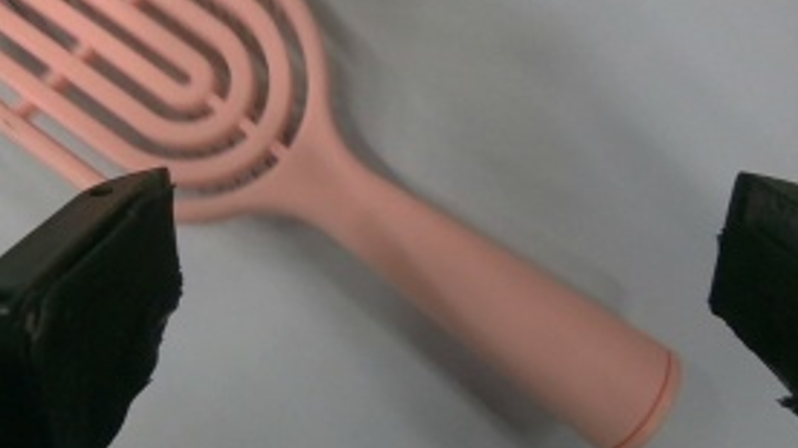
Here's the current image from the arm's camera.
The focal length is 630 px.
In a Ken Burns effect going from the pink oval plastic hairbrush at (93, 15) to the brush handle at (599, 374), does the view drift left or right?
right
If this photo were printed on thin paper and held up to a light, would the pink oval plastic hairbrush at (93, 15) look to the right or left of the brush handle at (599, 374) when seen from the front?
left
